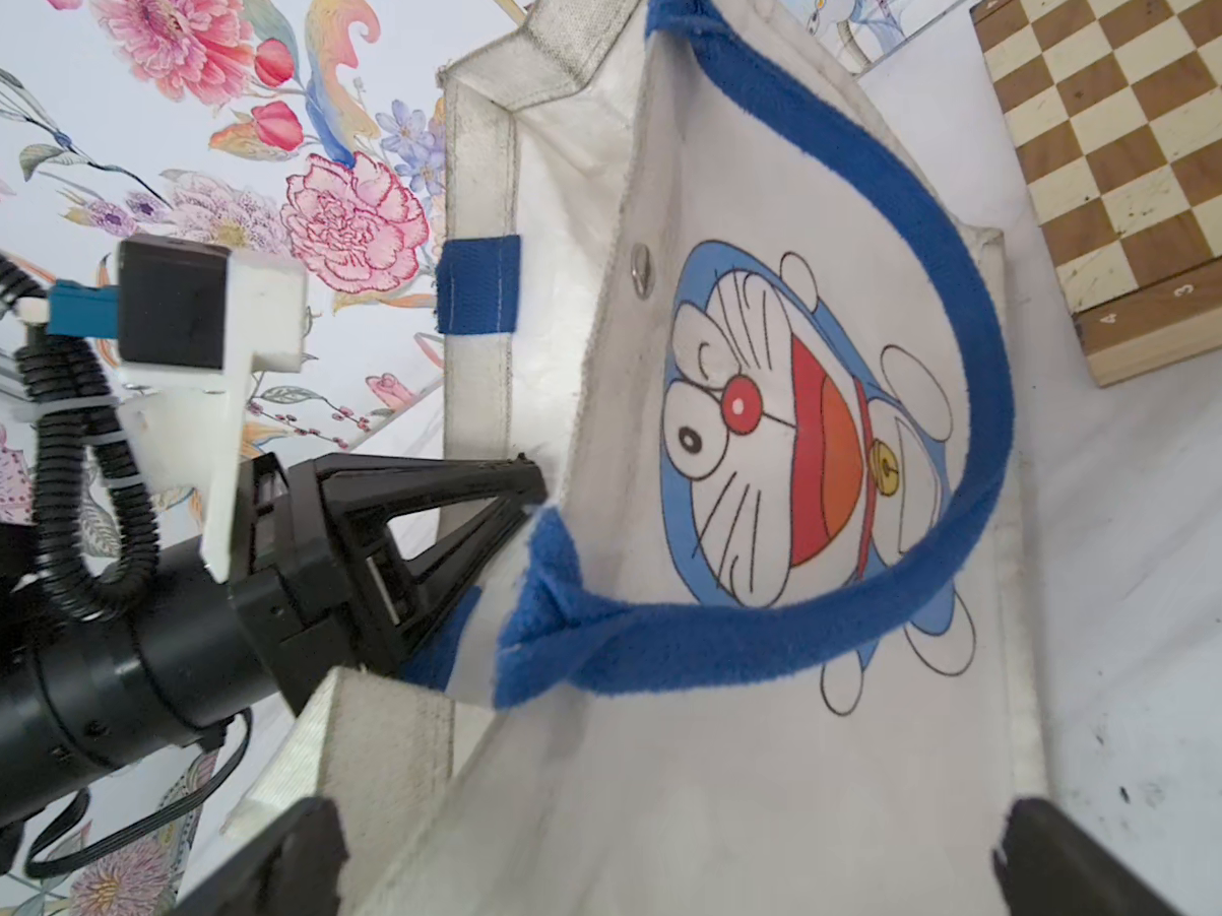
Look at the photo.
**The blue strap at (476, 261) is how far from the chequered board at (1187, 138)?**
Roughly 29.8 cm in a straight line.

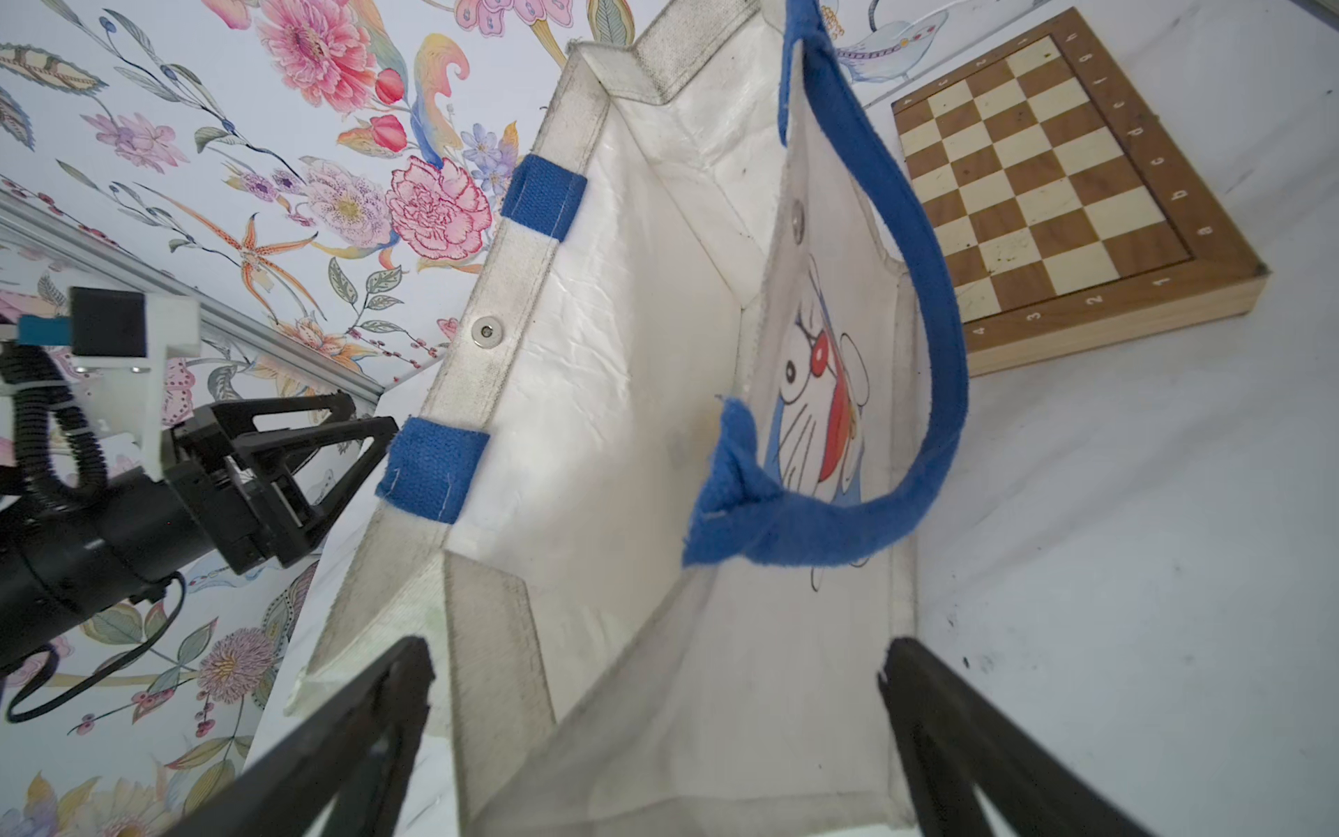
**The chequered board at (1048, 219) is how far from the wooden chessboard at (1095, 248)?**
Roughly 3.2 cm in a straight line.

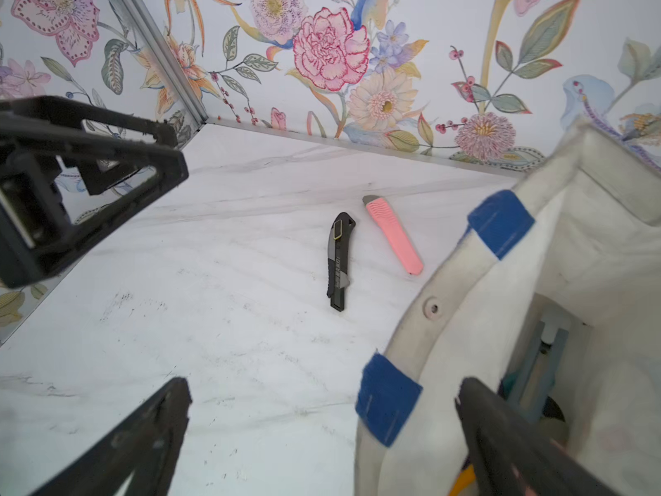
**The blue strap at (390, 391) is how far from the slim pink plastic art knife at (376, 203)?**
Roughly 34.8 cm in a straight line.

